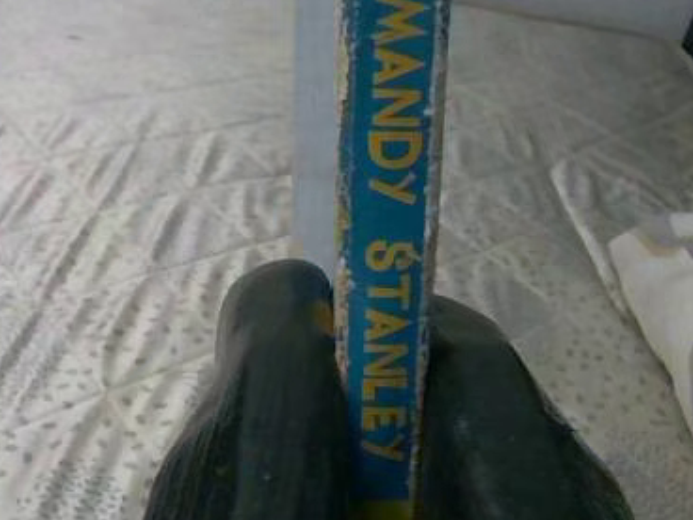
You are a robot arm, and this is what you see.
| the spot at column 142, row 479 depth from viewpoint | 46.0 centimeters. |
| closer to camera (the spot at column 360, row 240 vs the spot at column 106, row 462) | The spot at column 360, row 240. |
| the spot at column 266, row 149 camera range | 79.8 centimeters. |
| the spot at column 409, row 272 vs the spot at column 194, row 351 closest | The spot at column 409, row 272. |
| measured depth of the spot at column 174, row 174 | 73.0 centimeters. |
| est. distance the spot at column 194, row 351 to the spot at column 409, row 272 | 50.5 centimeters. |
| the spot at column 174, row 174 ↔ the spot at column 360, row 240 distance | 69.0 centimeters. |
